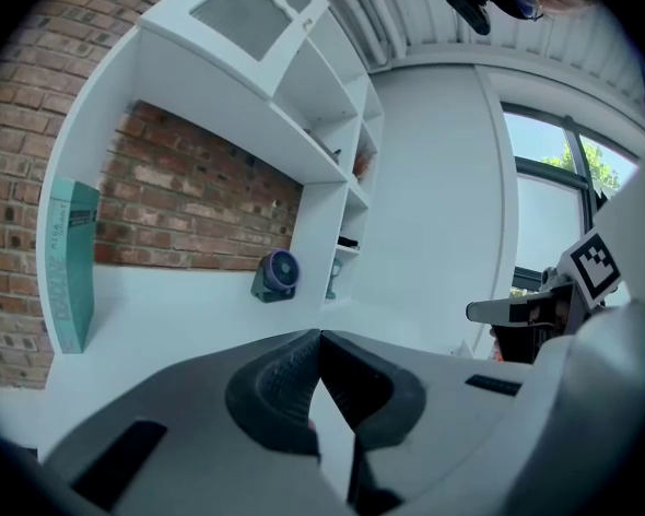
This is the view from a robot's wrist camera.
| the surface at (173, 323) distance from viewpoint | 10.9 inches |
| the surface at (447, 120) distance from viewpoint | 24.6 inches |
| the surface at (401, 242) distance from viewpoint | 29.8 inches |
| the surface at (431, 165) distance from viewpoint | 27.0 inches |
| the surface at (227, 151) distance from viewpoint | 18.5 inches |
